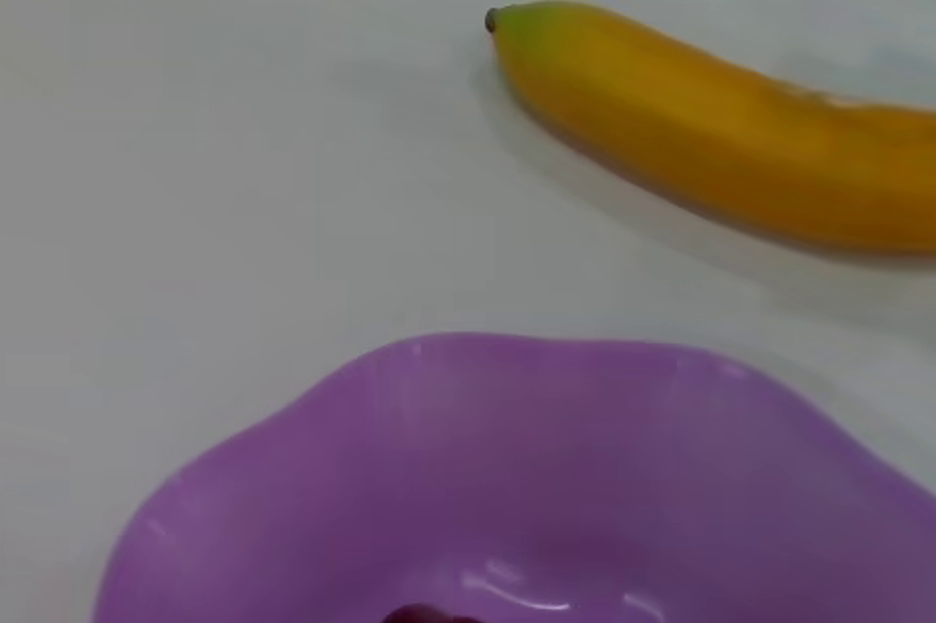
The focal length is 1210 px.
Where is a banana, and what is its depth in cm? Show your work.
Position in the image: (723, 126)
Opposite edges: (703, 211), (743, 69)
Size in the image = √((743 - 703)² + (211 - 69)²) = 148 px
Physical size ≈ 4.2 cm
Depth = focal length × physical size / size in the image = 1210 × 4.2 / 148 = 34.3 cm
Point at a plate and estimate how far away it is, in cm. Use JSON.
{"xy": [284, 488], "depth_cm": 29.0}
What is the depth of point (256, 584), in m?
0.29
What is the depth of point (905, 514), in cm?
26.0
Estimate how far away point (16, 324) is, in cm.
38.7
